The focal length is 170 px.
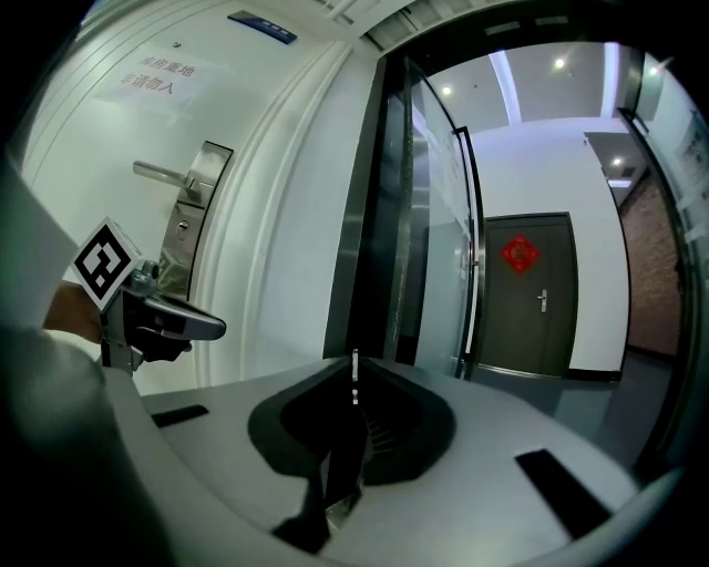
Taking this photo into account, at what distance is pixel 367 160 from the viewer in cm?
43.9

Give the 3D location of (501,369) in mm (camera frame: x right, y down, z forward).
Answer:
(2028, 1289, 1754)

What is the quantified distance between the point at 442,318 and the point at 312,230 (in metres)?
0.525

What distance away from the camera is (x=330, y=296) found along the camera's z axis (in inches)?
16.58

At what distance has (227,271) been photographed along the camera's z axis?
256mm

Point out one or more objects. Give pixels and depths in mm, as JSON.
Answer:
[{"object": "thin metal key", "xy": [355, 369], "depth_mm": 100}]

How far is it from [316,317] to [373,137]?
0.576 m

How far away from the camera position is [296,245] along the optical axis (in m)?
0.350

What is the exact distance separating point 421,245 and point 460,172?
0.891 meters

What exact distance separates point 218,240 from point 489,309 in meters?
2.912

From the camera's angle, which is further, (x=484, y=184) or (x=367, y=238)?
(x=484, y=184)

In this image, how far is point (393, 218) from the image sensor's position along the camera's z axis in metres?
0.364

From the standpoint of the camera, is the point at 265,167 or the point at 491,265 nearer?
the point at 265,167

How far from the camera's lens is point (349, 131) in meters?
0.445

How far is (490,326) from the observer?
203.2 cm

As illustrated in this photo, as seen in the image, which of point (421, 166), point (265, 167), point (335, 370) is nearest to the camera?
point (335, 370)

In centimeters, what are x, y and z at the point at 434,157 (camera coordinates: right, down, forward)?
(30.0, -46.9, 53.4)

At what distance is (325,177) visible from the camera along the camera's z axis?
394 mm
